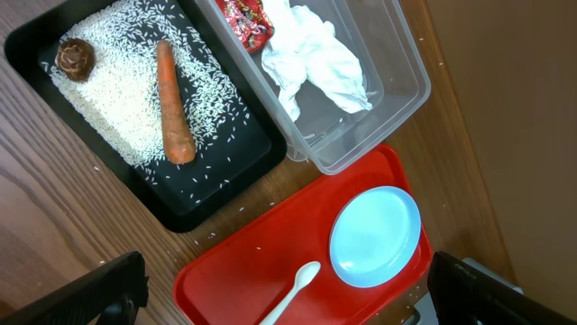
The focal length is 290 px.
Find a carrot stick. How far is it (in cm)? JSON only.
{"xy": [178, 147], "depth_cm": 34.3}
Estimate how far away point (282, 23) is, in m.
0.35
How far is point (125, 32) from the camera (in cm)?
33.2
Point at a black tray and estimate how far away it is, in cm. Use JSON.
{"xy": [259, 145], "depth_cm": 41.4}
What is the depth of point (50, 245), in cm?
35.2
